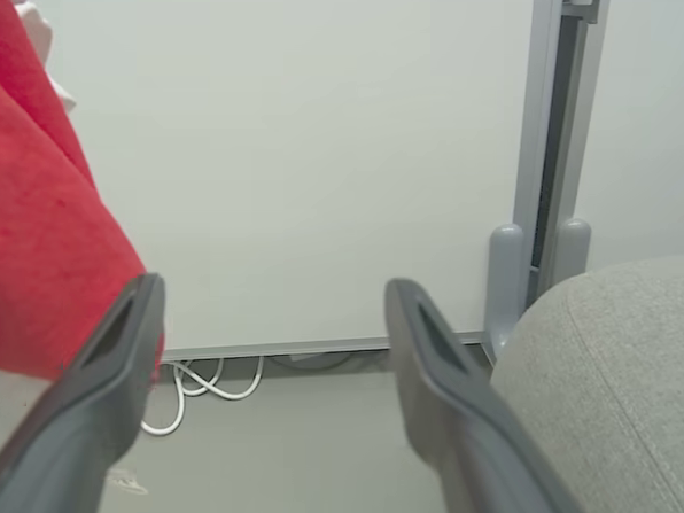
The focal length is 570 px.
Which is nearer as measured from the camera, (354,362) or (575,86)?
(575,86)

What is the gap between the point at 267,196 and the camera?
0.680m

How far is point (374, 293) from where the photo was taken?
2.491 ft

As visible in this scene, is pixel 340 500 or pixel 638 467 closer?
pixel 638 467

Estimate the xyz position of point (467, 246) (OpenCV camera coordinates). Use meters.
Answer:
(0.156, -0.013, 0.732)

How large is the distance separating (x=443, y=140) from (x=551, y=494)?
62.1 cm

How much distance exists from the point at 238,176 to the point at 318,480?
0.384 metres

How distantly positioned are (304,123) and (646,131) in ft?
1.272

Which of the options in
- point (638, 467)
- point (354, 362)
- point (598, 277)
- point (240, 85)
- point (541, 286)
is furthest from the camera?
point (354, 362)

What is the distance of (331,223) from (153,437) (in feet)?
1.255

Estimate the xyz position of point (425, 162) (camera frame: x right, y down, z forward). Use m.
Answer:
(0.095, -0.110, 0.673)

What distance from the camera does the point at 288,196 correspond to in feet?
2.238

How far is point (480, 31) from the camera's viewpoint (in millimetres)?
605

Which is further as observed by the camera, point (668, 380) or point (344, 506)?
point (344, 506)

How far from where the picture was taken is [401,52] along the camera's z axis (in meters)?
0.609

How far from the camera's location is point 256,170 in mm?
663

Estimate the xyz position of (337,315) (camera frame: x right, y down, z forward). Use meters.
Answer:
(-0.007, 0.080, 0.773)

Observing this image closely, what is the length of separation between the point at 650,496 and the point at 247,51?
52.6cm

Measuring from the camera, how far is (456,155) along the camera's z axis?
67.1 centimetres

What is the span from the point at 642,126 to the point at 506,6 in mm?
215

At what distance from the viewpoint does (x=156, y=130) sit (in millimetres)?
631

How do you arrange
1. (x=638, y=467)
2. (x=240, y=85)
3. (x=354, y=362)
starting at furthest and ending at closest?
(x=354, y=362)
(x=240, y=85)
(x=638, y=467)

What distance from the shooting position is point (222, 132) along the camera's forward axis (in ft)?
2.093
